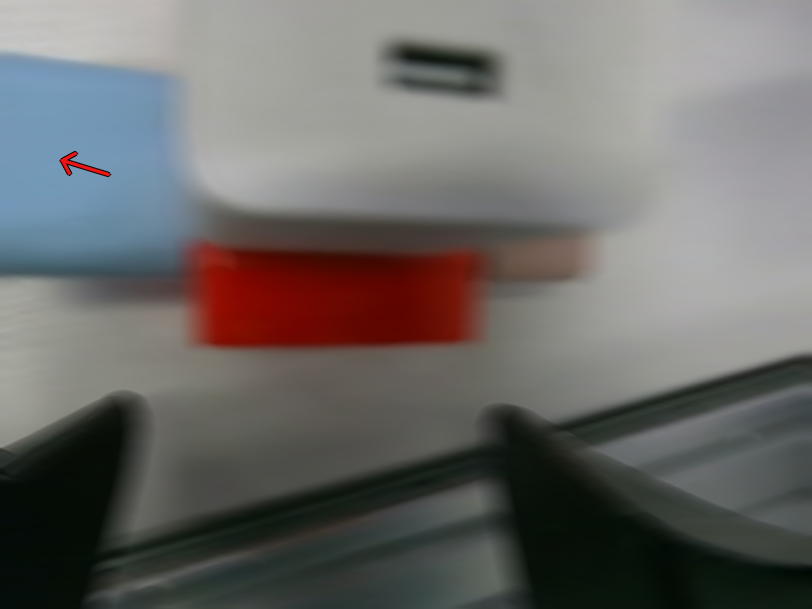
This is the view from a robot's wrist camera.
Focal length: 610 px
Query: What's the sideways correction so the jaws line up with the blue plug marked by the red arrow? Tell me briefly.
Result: Close to 46 mm left.
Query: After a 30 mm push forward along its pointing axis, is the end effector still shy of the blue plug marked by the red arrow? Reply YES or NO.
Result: NO
